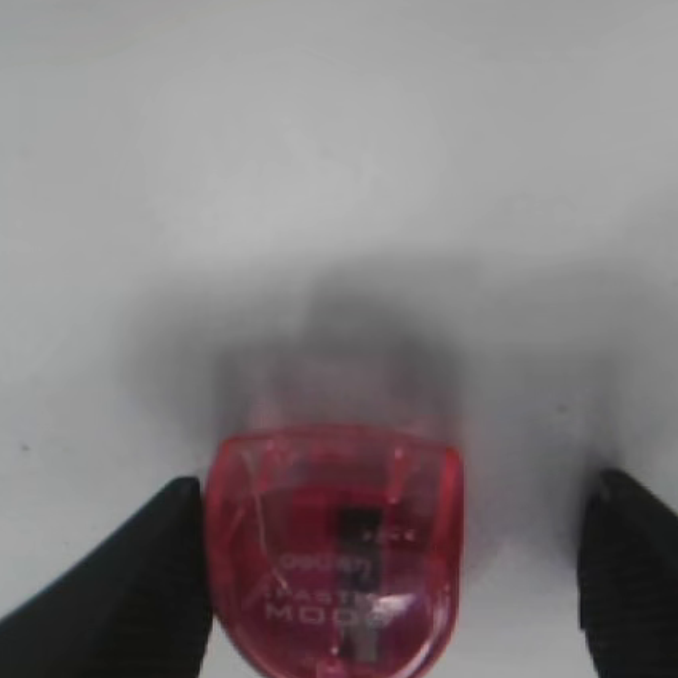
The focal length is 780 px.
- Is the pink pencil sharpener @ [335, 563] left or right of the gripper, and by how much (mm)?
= 8 to the left
